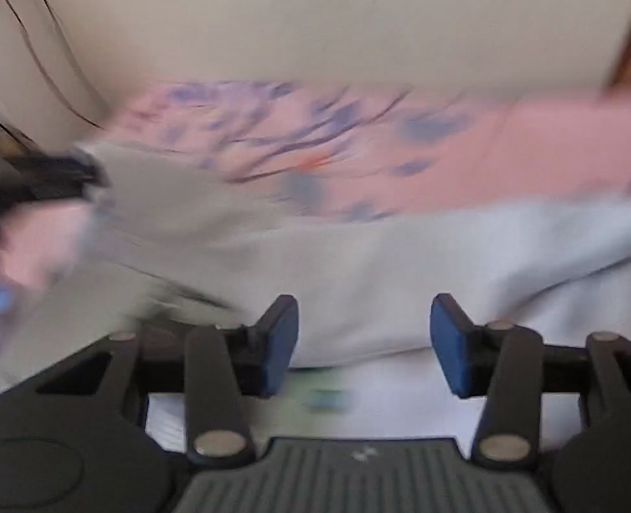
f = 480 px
**Question:** camera to the sheet at (x=568, y=152) distance pls
Answer in cm.
**Answer:** 23.9 cm

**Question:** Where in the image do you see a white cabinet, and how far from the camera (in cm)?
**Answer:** I can't answer that: there isn't a white cabinet in the photo.

**Question:** Estimate the camera's range to pixel (x=298, y=185). Answer in cm.
**Answer:** 33.5 cm

